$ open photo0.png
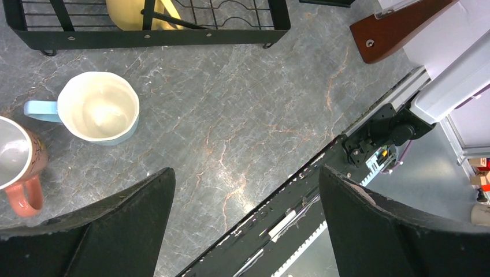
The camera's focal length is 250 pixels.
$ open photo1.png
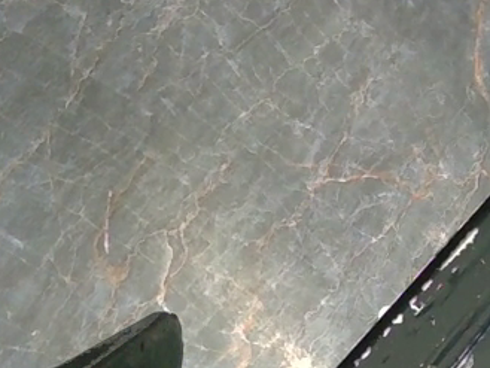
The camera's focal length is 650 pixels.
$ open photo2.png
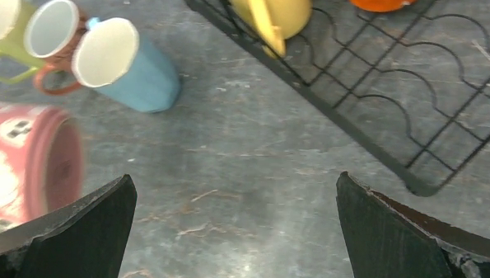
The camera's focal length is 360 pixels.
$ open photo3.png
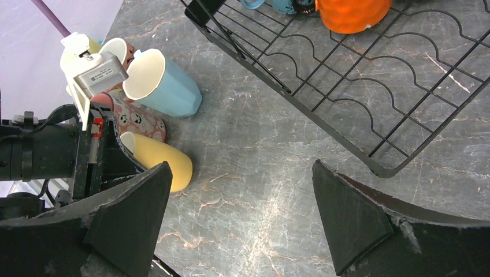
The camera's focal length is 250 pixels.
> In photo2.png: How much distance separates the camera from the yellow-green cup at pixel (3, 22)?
From where the picture was taken, the yellow-green cup at pixel (3, 22) is about 45.8 centimetres away.
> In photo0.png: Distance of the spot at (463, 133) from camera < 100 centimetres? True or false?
true
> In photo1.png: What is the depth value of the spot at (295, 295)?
From the look of it, the spot at (295, 295) is 39.9 centimetres from the camera.
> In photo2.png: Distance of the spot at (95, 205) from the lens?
Measured from the camera, the spot at (95, 205) is 10.7 centimetres away.
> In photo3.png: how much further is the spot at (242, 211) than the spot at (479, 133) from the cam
Relative to the camera, the spot at (242, 211) is deeper than the spot at (479, 133) by 9.3 centimetres.
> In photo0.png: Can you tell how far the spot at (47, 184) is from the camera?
Looking through the camera, the spot at (47, 184) is about 34.6 centimetres away.
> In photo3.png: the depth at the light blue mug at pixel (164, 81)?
Measured from the camera, the light blue mug at pixel (164, 81) is 34.8 centimetres away.
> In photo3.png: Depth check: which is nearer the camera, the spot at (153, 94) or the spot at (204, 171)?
Of the spot at (153, 94) and the spot at (204, 171), the shallower in depth is the spot at (153, 94).
